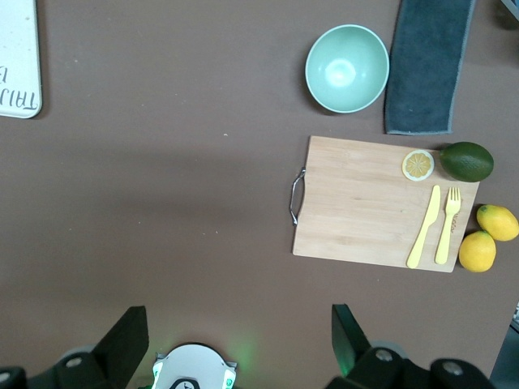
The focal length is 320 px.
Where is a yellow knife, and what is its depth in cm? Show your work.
Location: (431, 215)
Opposite edges: (411, 267), (440, 189)
Size in the image = √((440 − 411)² + (267 − 189)²) = 83 px
Physical size ≈ 16.5 cm
Depth = focal length × physical size ÷ size in the image = 320 × 16.5 ÷ 83 = 63.6 cm
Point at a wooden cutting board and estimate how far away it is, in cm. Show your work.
Location: (362, 211)
Opposite edges: (303, 195), (469, 215)
Size in the image = √((469 − 303)² + (215 − 195)²) = 167 px
Physical size ≈ 32.4 cm
Depth = focal length × physical size ÷ size in the image = 320 × 32.4 ÷ 167 = 62.1 cm
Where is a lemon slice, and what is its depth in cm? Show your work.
Location: (418, 162)
Opposite edges: (406, 177), (429, 154)
Size in the image = √((429 − 406)² + (177 − 154)²) = 33 px
Physical size ≈ 5.7 cm
Depth = focal length × physical size ÷ size in the image = 320 × 5.7 ÷ 33 = 55.3 cm
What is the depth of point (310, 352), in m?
0.697
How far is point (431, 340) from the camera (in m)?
0.683
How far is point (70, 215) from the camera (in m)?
0.623
